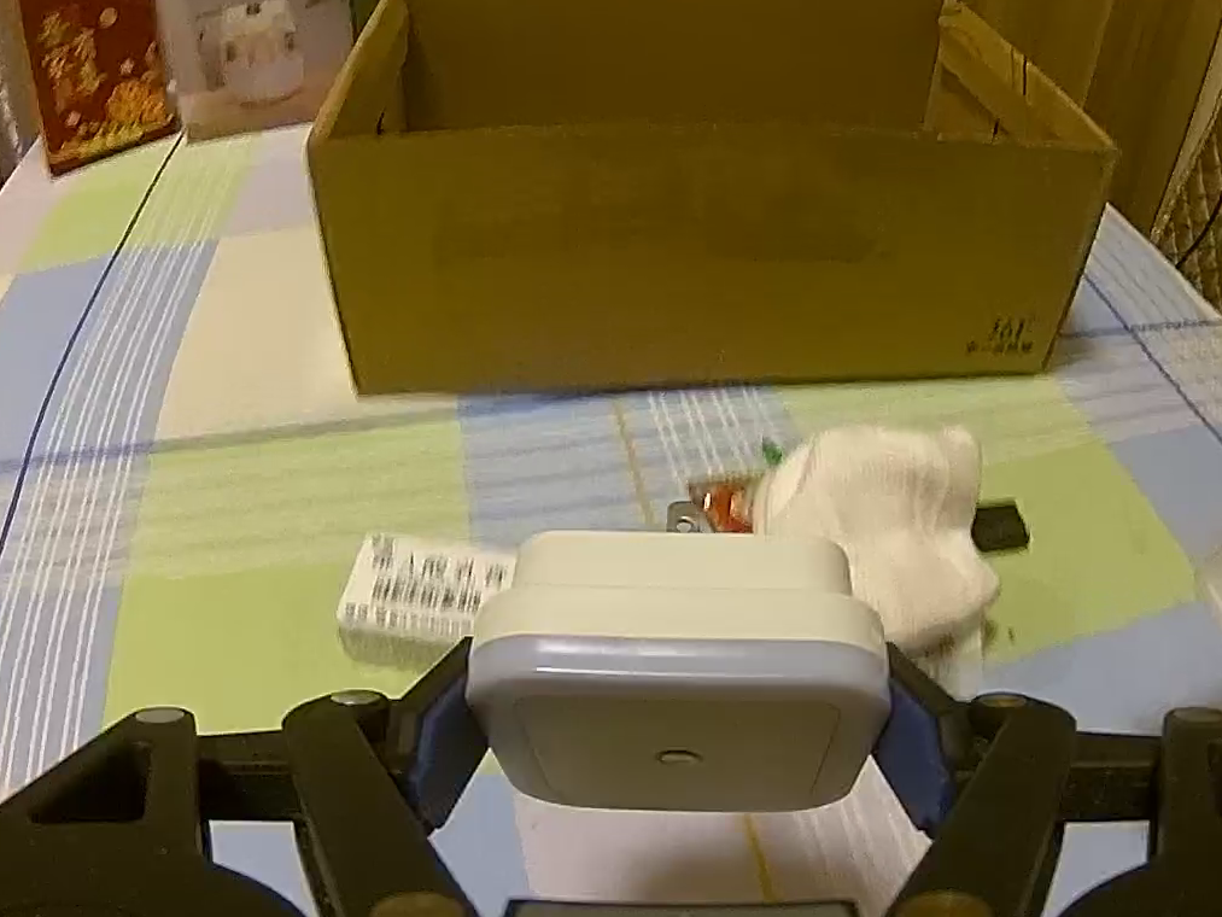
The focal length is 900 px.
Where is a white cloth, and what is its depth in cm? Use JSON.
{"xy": [898, 520], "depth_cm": 29.2}
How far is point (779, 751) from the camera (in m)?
0.126
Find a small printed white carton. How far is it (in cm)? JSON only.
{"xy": [430, 593], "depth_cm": 29.0}
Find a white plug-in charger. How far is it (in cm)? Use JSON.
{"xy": [677, 689], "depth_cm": 11.5}
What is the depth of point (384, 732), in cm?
10.3
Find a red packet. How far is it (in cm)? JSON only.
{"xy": [92, 50], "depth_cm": 48.4}
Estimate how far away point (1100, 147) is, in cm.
34.6
